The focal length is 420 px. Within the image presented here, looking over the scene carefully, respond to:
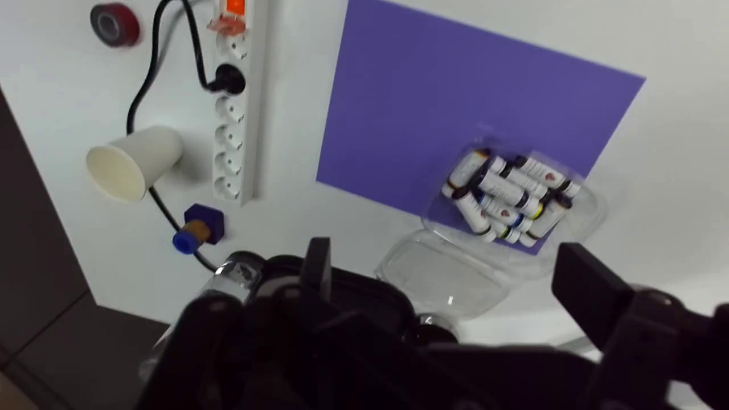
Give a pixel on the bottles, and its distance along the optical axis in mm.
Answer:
[501, 187], 491 mm

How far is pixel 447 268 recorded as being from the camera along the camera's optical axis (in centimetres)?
63.3

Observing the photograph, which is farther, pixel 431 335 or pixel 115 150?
pixel 431 335

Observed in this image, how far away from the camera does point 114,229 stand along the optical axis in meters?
0.778

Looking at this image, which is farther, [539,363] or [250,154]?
[250,154]

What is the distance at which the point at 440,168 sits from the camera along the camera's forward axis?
21.50 inches

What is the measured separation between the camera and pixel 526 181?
1.640 ft

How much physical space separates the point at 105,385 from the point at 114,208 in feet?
6.641

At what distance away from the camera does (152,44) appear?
21.21 inches

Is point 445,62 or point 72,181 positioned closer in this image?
point 445,62

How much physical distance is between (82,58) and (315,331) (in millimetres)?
673

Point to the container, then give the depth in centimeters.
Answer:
(589, 213), 52.7 centimeters

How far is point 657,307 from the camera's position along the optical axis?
11.2cm

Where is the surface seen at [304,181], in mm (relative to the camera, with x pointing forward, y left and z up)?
(612, 92, 37)

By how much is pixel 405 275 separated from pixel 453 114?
27.5 cm

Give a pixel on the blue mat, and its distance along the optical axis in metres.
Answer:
[433, 97], 0.498 metres

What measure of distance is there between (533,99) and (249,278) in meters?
0.498

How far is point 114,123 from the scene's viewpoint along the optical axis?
63.8 cm

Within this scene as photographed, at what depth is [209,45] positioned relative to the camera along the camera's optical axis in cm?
53.0

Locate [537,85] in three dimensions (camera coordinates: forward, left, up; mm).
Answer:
(463, -189, 135)

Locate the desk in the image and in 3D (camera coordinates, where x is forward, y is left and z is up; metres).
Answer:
(279, 222), at (0.667, 0.140, -0.024)
